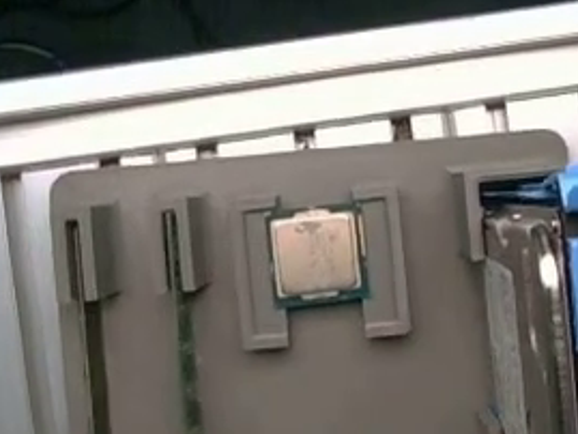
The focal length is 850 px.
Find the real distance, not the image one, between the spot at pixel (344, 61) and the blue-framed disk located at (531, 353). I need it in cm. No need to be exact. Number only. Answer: 17
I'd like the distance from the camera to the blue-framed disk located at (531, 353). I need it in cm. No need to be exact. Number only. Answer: 22
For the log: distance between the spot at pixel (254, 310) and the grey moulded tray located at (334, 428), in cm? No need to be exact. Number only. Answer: 6
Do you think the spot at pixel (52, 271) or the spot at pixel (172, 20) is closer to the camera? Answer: spot at pixel (52, 271)
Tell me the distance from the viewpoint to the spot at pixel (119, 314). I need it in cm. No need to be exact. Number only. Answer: 35
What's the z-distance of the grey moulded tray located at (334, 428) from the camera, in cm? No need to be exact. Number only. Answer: 34
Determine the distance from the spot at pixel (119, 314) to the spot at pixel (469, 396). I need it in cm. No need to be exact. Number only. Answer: 14
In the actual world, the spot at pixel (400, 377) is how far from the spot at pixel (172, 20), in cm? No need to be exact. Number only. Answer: 94
